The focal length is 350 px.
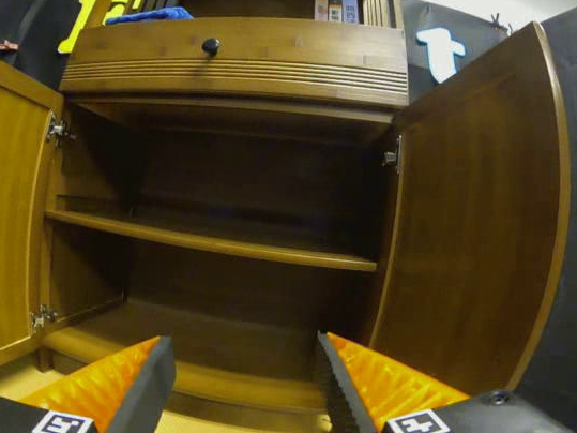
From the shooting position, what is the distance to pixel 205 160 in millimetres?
831

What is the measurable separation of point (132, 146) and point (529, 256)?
2.601ft

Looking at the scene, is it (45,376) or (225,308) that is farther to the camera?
(225,308)

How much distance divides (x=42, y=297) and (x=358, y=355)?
58.8 cm

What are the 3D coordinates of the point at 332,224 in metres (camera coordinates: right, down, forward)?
(0.108, 0.023, 0.841)

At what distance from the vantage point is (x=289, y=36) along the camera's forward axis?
0.447 metres

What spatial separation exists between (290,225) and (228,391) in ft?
1.508

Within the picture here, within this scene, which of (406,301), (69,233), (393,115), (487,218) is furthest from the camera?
(69,233)

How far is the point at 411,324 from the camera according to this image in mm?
334

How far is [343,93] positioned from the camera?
43.8 centimetres

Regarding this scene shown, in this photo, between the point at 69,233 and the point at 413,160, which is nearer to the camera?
the point at 413,160

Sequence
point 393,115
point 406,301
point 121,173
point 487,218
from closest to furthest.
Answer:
point 487,218
point 406,301
point 393,115
point 121,173

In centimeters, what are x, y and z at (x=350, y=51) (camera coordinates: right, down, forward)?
(9.8, -26.6, 44.1)

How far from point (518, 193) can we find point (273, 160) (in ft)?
2.246

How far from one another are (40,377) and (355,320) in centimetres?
62.0

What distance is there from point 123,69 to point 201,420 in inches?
28.13

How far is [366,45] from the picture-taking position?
44.0 cm

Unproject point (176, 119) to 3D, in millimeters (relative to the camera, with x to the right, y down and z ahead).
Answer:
(-201, -198, 573)

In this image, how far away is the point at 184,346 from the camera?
665mm

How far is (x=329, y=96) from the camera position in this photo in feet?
1.440

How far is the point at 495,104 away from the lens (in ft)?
0.722

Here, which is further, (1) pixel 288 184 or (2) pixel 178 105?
(1) pixel 288 184

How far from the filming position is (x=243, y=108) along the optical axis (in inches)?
18.44
